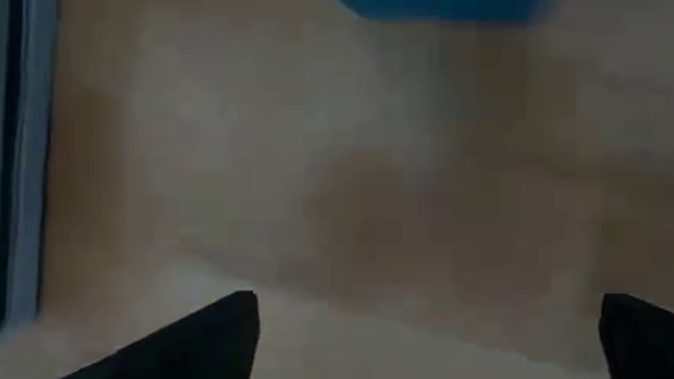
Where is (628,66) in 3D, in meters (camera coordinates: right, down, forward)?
(0.061, -0.026, 0.103)

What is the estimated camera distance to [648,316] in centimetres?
8.6

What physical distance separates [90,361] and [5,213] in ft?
0.168

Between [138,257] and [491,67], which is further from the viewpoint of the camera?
[138,257]

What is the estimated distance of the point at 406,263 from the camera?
0.408 feet

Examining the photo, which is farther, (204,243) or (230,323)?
(204,243)

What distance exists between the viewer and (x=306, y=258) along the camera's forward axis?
13.2 centimetres

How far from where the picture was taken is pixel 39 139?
5.76 inches

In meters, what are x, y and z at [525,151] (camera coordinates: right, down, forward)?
(0.043, -0.009, 0.112)

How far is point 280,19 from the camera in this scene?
0.125m

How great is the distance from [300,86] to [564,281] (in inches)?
3.07

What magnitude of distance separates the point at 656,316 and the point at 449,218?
4.9 cm

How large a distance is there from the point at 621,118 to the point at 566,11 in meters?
0.026

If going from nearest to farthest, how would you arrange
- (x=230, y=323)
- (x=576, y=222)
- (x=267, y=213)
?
(x=230, y=323) < (x=576, y=222) < (x=267, y=213)

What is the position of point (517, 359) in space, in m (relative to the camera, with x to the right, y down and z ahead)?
(0.045, 0.042, 0.120)

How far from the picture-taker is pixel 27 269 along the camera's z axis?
15.2cm

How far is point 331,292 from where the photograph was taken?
0.132 metres

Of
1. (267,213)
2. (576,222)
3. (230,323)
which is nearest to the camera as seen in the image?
(230,323)

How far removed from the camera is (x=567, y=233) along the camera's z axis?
0.112 m

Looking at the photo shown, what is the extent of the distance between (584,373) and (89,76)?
0.487ft

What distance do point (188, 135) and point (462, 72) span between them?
71 millimetres

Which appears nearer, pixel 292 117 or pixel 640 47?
pixel 640 47

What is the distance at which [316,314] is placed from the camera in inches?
5.28
